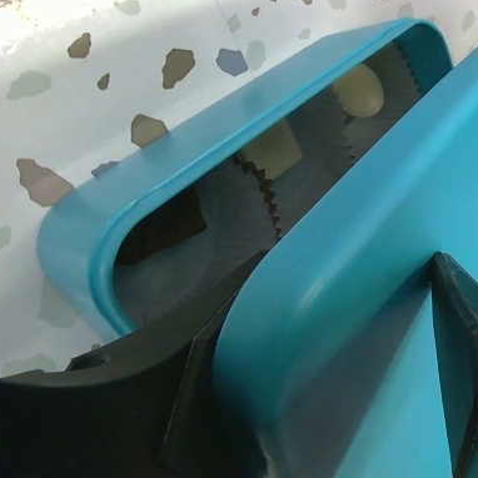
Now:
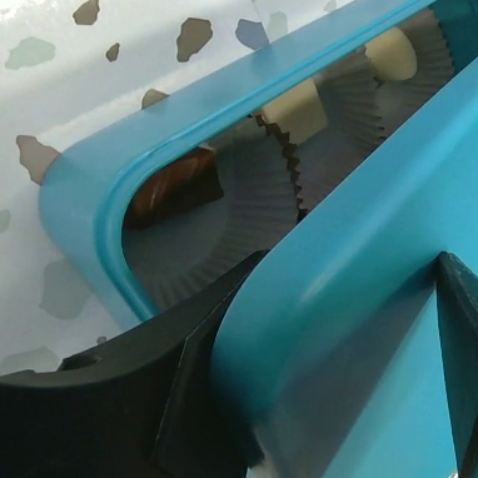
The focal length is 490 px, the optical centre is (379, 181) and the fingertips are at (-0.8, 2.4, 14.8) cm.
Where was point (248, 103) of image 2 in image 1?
[238, 139]
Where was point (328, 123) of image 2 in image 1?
[302, 156]
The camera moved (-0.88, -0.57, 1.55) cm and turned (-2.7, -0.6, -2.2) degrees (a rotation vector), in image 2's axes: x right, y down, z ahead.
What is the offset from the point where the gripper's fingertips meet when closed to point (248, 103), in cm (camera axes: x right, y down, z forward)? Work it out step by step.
Same point in image 1: (238, 139)
Lens distortion: small
Without the rotation = (238, 139) rotated by (2.7, 0.6, 2.2) degrees = (245, 110)
Parallax in y = 110 - 103 = 7 px, too small to triangulate
Depth: about 13.9 cm
Right of the camera = (x - centre x) * depth / focal length = (248 - 379) * 13.9 / 490 = -3.7 cm
Down from the camera = (y - centre y) * depth / focal length = (103 - 181) * 13.9 / 490 = -2.2 cm
From the fingertips = (right, down, depth) - fingertips = (-3.7, -2.2, 13.9) - (-0.8, 2.4, 14.8) = (-2.9, -4.6, -0.9) cm
Would the fingertips close on that exact spot? no
